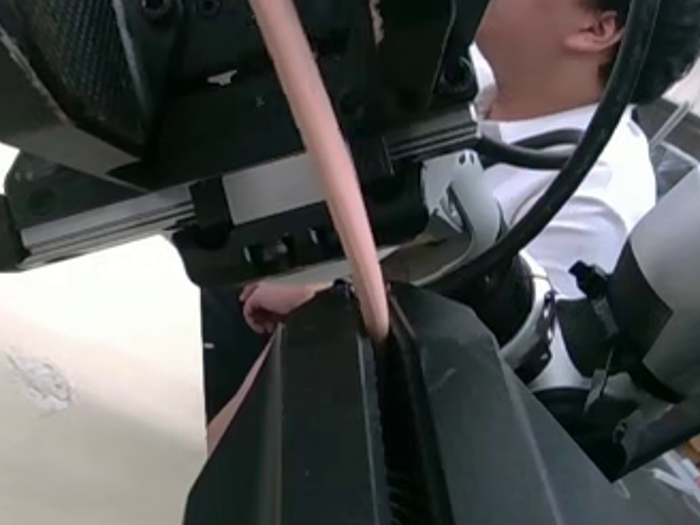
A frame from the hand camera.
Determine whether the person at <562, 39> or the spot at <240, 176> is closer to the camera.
spot at <240, 176>

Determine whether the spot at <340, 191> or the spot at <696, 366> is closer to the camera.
spot at <340, 191>

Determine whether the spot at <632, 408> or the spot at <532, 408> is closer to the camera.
spot at <532, 408>

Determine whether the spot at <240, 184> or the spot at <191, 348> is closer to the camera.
spot at <240, 184>

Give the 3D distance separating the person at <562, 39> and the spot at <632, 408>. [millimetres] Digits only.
669

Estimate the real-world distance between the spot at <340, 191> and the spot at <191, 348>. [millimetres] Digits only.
300

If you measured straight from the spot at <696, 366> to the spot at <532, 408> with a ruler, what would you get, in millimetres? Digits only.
274

